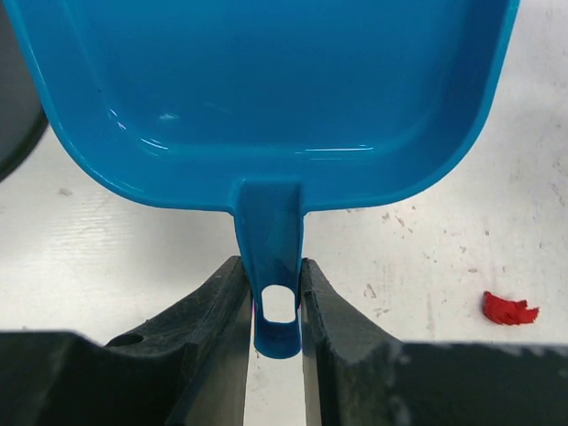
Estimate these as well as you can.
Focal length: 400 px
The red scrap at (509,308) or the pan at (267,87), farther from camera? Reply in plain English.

Looks like the red scrap.

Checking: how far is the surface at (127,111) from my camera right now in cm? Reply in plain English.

The camera is 12.3 cm from the surface at (127,111).

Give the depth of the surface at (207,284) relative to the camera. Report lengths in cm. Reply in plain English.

I'd say 11.3 cm.

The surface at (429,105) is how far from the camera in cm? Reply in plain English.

Close to 11.5 cm.

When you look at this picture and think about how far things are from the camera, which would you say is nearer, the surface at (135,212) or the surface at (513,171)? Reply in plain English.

The surface at (135,212) is closest.

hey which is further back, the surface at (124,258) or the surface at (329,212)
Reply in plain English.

It's the surface at (329,212).

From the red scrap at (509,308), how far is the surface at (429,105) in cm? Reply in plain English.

About 34.8 cm apart.

